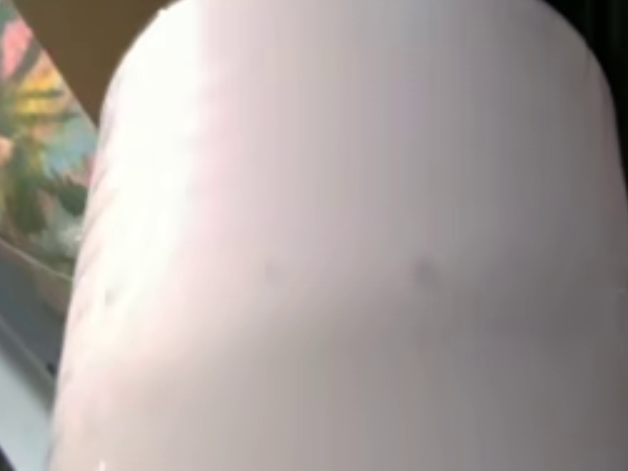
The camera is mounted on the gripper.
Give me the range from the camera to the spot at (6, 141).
98.1 inches from the camera.
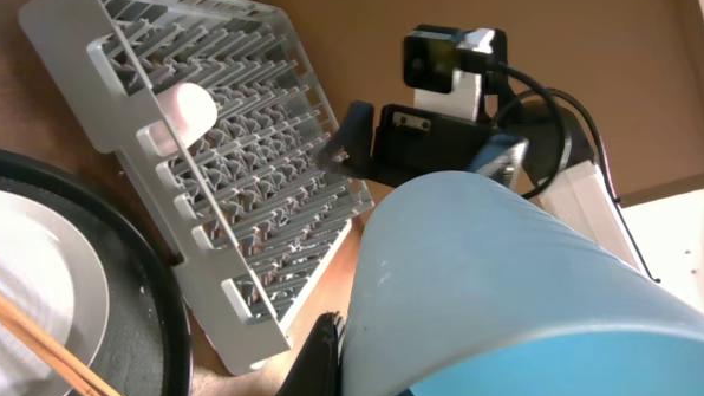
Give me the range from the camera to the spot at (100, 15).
14.7 inches from the camera.
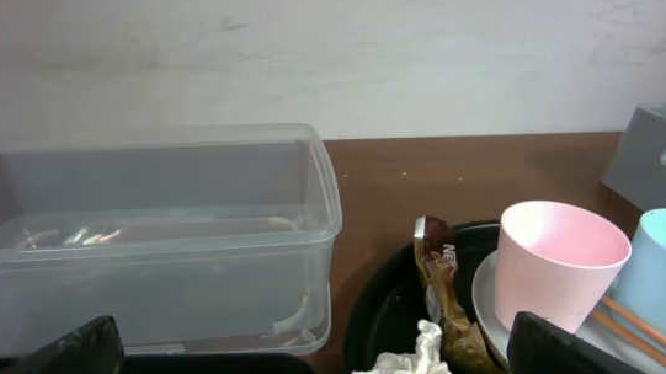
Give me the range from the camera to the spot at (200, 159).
15.6 inches from the camera.
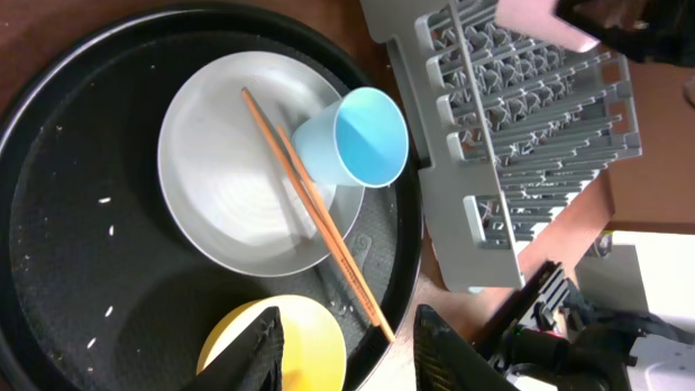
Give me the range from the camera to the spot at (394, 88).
16.7 inches from the camera.
